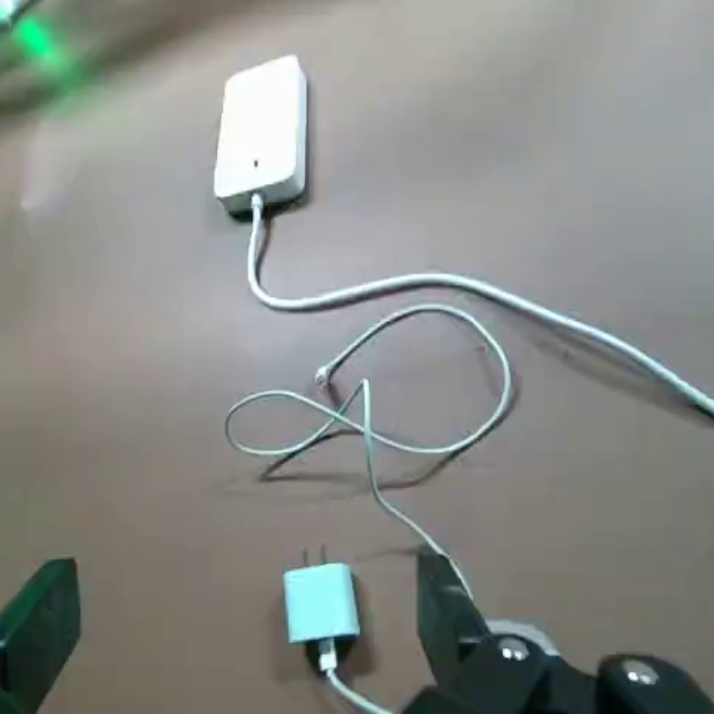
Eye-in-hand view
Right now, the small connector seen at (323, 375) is 30.5 centimetres from the gripper tips.
